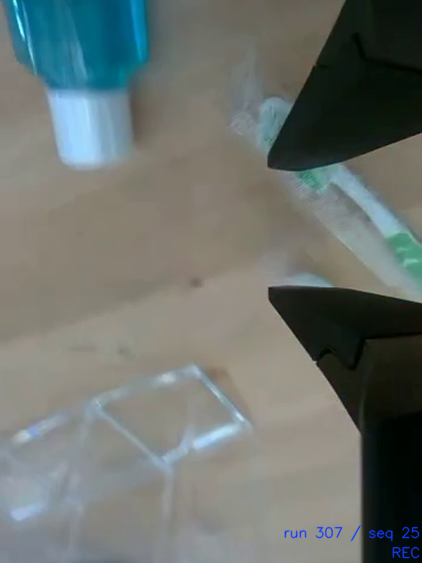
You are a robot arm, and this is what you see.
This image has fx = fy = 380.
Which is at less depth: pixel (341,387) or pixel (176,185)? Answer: pixel (341,387)
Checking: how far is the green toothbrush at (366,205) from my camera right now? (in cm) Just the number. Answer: 13.6
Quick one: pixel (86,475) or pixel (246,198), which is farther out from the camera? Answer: pixel (86,475)
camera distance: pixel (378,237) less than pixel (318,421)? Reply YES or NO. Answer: YES.
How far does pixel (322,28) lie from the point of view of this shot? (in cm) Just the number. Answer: 10.7
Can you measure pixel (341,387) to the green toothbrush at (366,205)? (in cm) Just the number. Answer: 9.0
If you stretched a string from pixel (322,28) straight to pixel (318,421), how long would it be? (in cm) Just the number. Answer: 17.5
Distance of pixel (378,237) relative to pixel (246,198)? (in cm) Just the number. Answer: 5.2
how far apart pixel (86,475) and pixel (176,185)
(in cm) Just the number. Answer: 19.0
